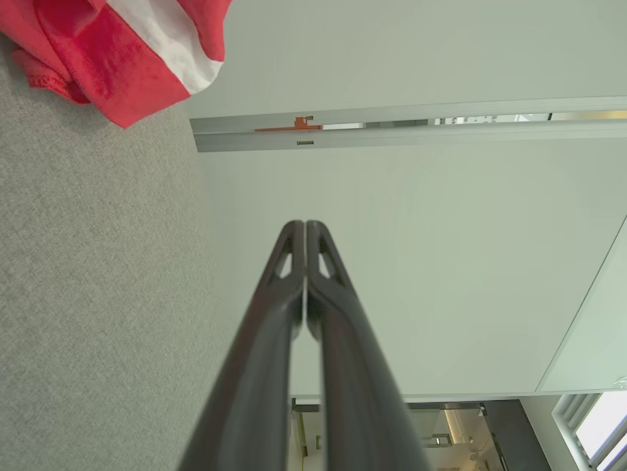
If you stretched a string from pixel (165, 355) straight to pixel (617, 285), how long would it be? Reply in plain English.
approx 116.4 cm
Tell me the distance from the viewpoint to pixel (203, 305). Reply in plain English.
It's roughly 39.6 cm from the lens.
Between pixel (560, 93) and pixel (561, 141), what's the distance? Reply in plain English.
Estimated: 10.6 cm.
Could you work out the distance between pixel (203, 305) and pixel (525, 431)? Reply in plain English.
Estimated: 413.8 cm.
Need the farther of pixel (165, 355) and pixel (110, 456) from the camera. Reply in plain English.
Pixel (165, 355) sits farther back.
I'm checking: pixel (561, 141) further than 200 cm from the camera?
no
